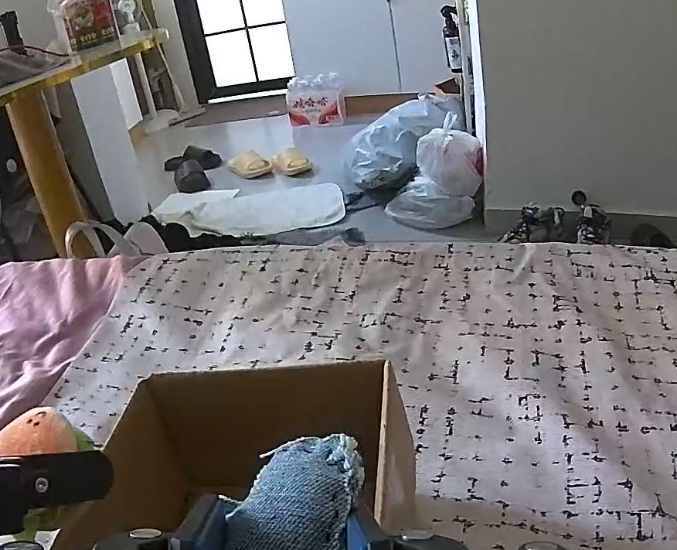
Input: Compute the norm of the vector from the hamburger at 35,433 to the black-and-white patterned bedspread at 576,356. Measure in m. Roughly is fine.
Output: 0.42 m
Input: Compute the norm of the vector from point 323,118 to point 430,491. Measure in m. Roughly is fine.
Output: 2.39 m
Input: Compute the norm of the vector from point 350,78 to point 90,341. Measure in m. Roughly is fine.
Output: 2.35 m
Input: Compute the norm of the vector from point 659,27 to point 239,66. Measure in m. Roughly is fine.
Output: 2.47 m
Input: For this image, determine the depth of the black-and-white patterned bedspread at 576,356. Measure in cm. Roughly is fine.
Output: 46 cm
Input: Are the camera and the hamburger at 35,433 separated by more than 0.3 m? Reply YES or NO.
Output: NO
